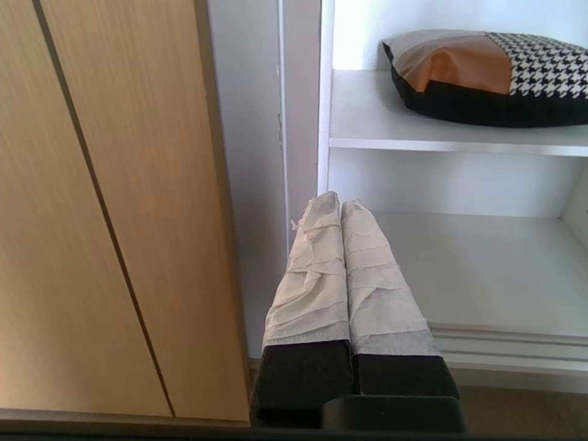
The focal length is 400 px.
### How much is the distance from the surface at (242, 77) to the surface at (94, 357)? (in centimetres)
About 50.8 centimetres apart.

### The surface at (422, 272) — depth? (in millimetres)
1090 millimetres, roughly.

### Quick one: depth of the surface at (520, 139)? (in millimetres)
700 millimetres, roughly.

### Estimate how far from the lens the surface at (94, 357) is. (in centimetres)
65.5 centimetres, roughly.

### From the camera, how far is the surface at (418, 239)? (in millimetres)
Approximately 1203 millimetres.

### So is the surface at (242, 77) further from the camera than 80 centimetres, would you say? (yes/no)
No.

